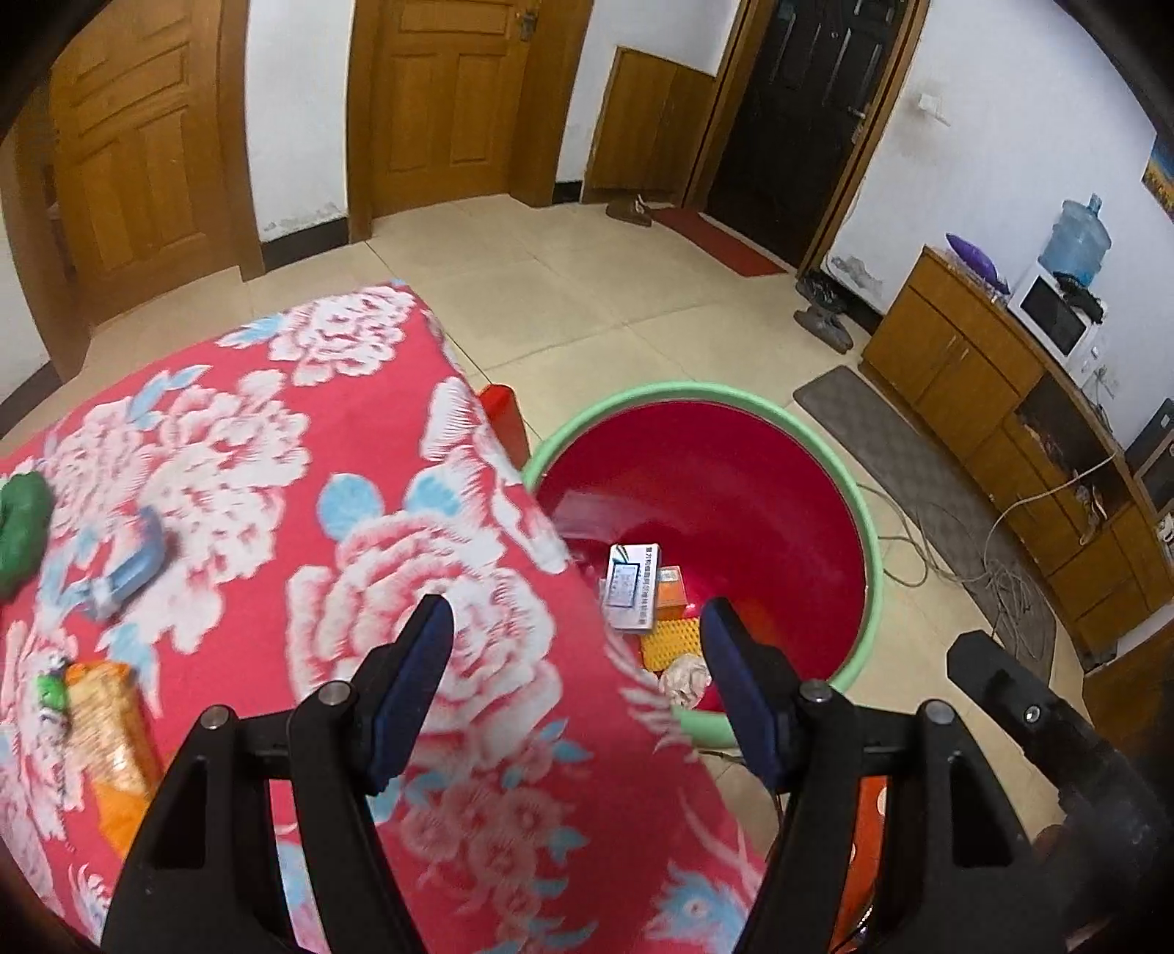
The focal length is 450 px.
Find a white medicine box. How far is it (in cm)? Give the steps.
Location: (632, 585)
Opposite edges: (601, 585), (656, 590)
Size in pixels = √((656 - 601)² + (590 - 585)²) = 55 px
Actual size ≈ 5.5 cm
Depth = focal length · actual size / size in pixels = 450 · 5.5 / 55 = 45.0 cm
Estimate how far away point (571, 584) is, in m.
0.19
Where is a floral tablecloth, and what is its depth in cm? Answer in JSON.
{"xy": [257, 455], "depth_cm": 19.9}
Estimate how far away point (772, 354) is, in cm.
140.3
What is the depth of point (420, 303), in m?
0.30
